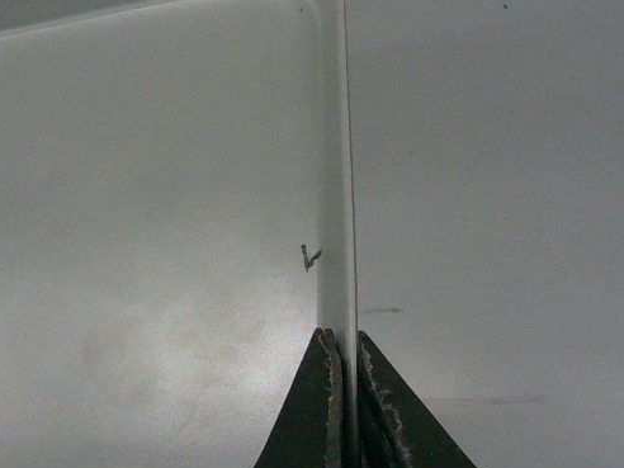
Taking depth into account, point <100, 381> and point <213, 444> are 0.03m apart.
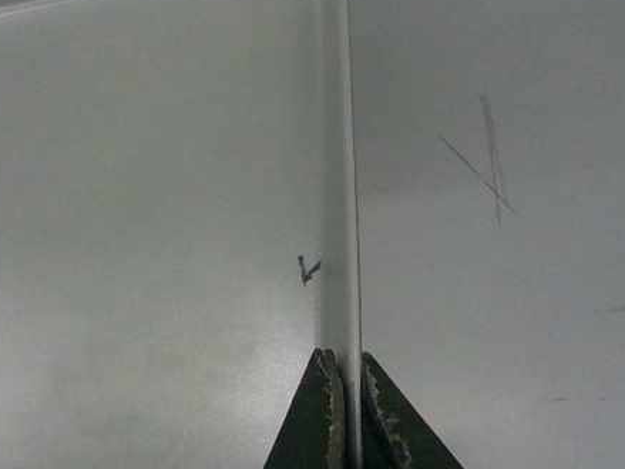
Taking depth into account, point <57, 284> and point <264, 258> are 0.05m apart.
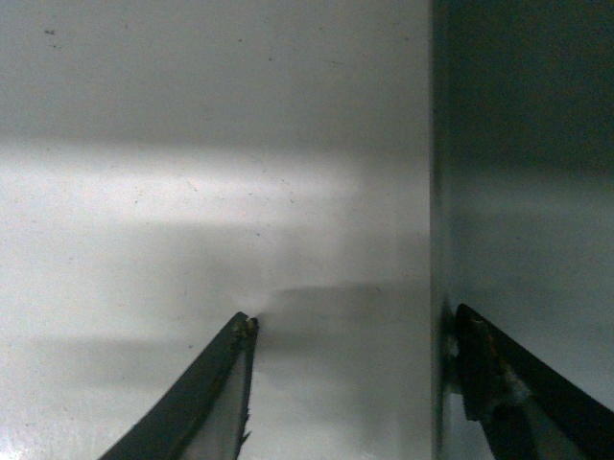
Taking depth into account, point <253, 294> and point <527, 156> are 0.09m apart.
